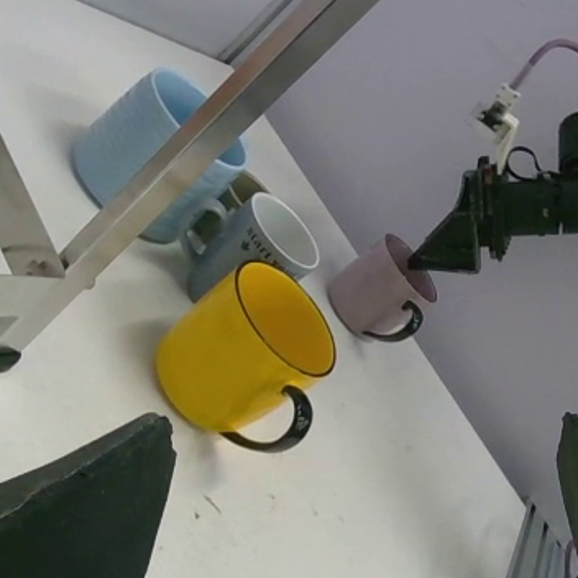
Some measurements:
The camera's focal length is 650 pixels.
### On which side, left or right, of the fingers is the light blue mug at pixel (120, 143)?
left

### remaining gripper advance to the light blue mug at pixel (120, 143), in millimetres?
around 305mm

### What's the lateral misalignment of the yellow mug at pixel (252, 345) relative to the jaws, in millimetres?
left by 68mm

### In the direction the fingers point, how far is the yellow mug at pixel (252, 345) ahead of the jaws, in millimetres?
around 155mm

